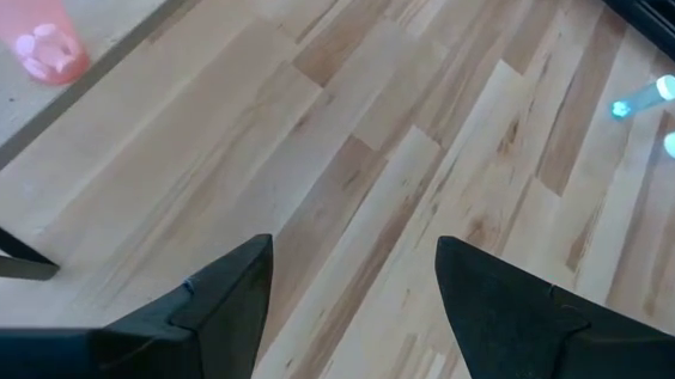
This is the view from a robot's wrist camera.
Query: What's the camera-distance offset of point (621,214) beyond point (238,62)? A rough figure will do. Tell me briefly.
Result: by 9 cm
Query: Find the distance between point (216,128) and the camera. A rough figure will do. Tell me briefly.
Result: 32 cm from the camera.
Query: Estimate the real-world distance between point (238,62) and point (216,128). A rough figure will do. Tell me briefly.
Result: Approximately 7 cm.
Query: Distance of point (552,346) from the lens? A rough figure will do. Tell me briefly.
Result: Its depth is about 6 cm.
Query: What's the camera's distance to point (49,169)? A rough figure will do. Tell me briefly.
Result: It's roughly 27 cm from the lens.
